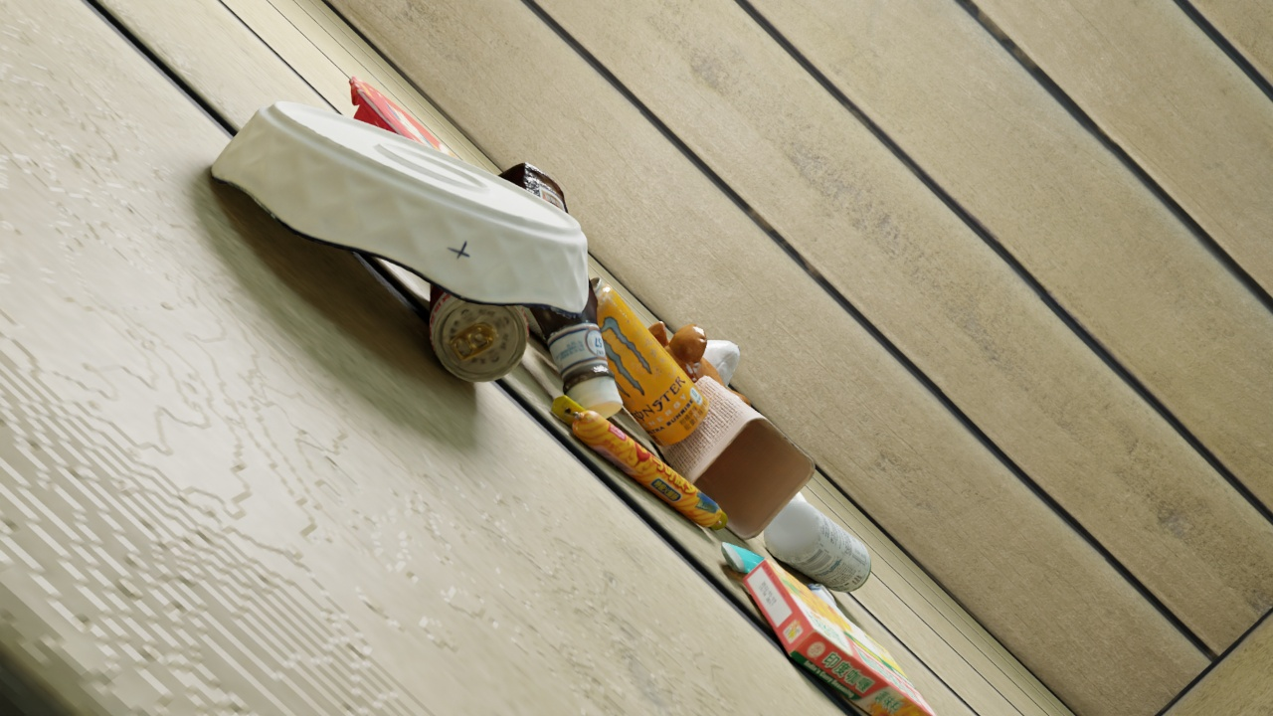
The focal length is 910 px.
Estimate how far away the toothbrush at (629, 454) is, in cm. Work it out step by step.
Opposite edges: (553, 400), (725, 526)
True size across the line of sight ≈ 15.4 cm
Size in the image = √((725 − 553)² + (526 − 400)²) = 213 px
Depth = focal length × true size ÷ size in the image = 910 × 15.4 ÷ 213 = 65.8 cm
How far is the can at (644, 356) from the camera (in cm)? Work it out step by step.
Opposite edges: (590, 282), (705, 418)
True size across the line of sight ≈ 14.7 cm
Size in the image = √((705 − 590)² + (418 − 282)²) = 178 px
Depth = focal length × true size ÷ size in the image = 910 × 14.7 ÷ 178 = 75.2 cm
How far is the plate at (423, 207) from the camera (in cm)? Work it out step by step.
Opposite edges: (225, 145), (587, 290)
True size across the line of sight ≈ 21.1 cm
Size in the image = √((587 − 225)² + (290 − 145)²) = 390 px
Depth = focal length × true size ÷ size in the image = 910 × 21.1 ÷ 390 = 49.2 cm
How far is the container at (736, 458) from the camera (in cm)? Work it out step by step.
Opposite edges: (695, 383), (805, 485)
True size across the line of sight ≈ 13.1 cm
Size in the image = √((805 − 695)² + (485 − 383)²) = 150 px
Depth = focal length × true size ÷ size in the image = 910 × 13.1 ÷ 150 = 79.5 cm
